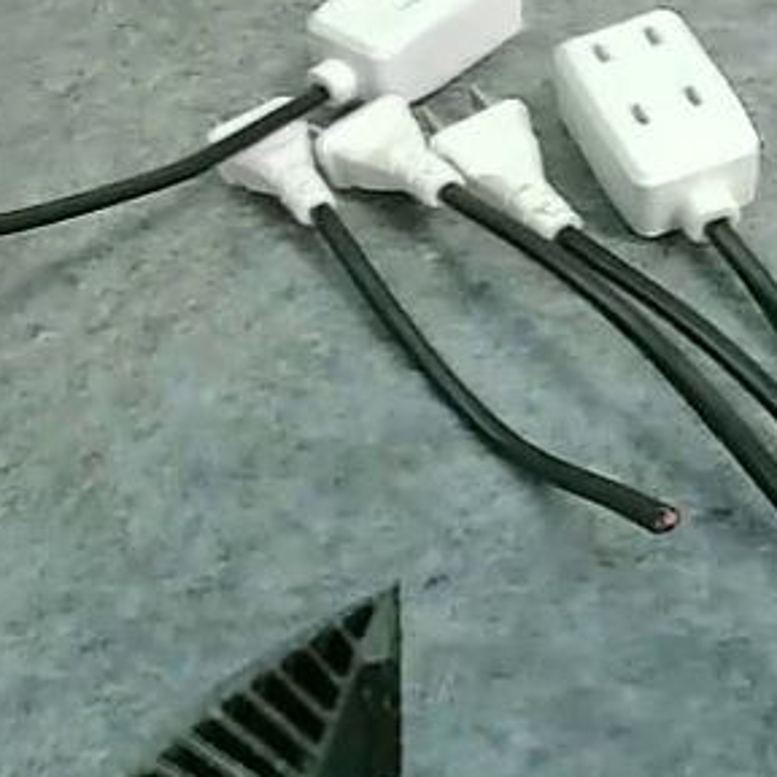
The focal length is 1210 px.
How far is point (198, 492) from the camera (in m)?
0.238
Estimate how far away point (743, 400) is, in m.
0.228
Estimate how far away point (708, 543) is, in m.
0.213
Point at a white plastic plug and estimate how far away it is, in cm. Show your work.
Location: (665, 133)
Edges: (593, 165), (728, 86)
Apparent size = √((728 − 593)² + (165 − 86)²) = 156 px
Physical size ≈ 3.2 cm
Distance from the camera = focal length × physical size ÷ apparent size = 1210 × 3.2 ÷ 156 = 24.8 cm
